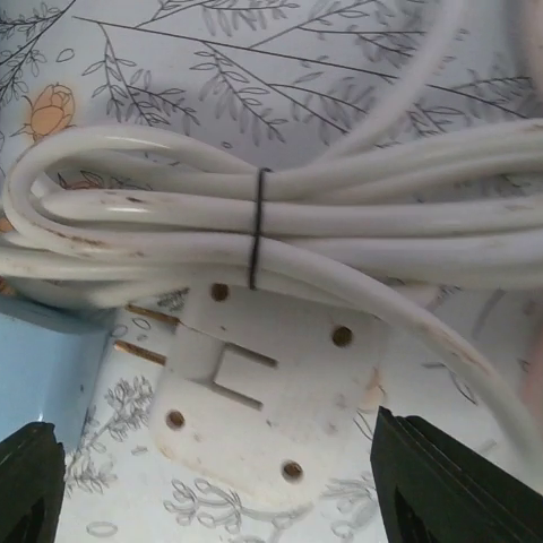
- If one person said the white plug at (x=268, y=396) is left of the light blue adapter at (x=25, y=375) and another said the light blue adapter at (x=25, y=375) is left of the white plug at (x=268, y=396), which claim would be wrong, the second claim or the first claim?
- The first claim.
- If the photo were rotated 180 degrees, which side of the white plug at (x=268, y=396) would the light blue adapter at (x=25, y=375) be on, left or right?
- Right.
